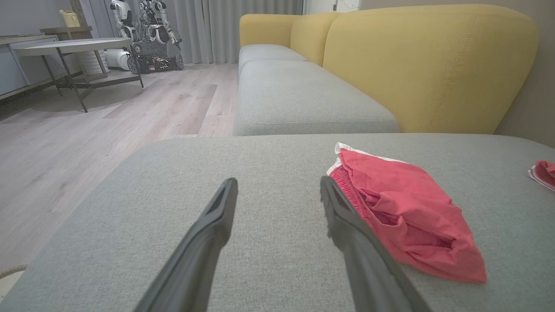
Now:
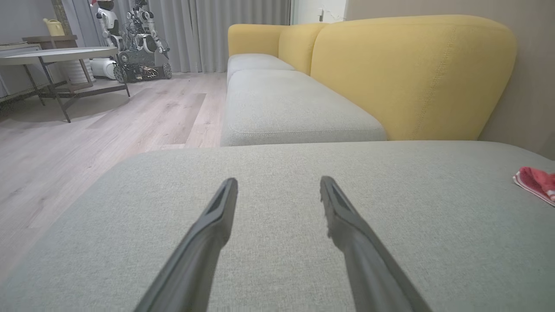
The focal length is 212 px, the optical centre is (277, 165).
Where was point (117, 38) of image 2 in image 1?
[130, 29]
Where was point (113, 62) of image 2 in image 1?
[127, 53]
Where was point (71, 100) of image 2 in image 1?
[88, 90]
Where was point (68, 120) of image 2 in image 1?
[85, 110]
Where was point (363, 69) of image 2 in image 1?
[378, 60]
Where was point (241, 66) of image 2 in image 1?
[252, 57]
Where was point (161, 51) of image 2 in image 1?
[173, 42]
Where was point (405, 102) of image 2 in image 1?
[420, 93]
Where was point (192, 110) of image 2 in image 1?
[204, 101]
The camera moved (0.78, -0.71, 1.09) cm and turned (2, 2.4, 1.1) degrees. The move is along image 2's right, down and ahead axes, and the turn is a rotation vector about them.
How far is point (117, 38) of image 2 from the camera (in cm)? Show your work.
Match in image 1: (130, 29)
Lens distortion: too large to triangulate
Estimated depth ≈ 274.4 cm
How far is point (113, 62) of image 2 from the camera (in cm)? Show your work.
Match in image 1: (127, 53)
Lens distortion: too large to triangulate
Estimated depth ≈ 256.7 cm
